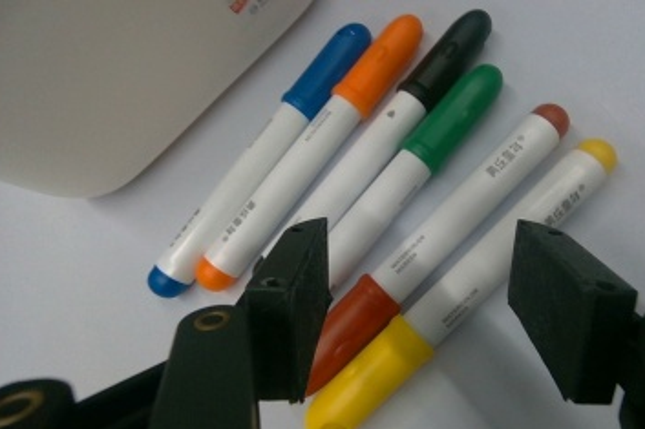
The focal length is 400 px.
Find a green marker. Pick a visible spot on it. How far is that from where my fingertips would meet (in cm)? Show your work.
Where the fingertips would meet: at (413, 242), depth ~ 11.2 cm
Green marker: at (428, 146), depth ~ 14.4 cm
Forward = object depth - fingertip depth = 14.4 - 11.2 = 3.2 cm
Right of the fingertips ~ 0.8 cm
Down from the fingertips ~ -3.3 cm
Straight-line distance = sqrt(forward**2 + right**2 + down**2) = sqrt(3.2**2 + 0.8**2 + (-3.3)**2) = 4.7 cm
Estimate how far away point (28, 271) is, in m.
0.180
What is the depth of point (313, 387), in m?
0.130
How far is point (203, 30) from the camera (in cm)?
14.8
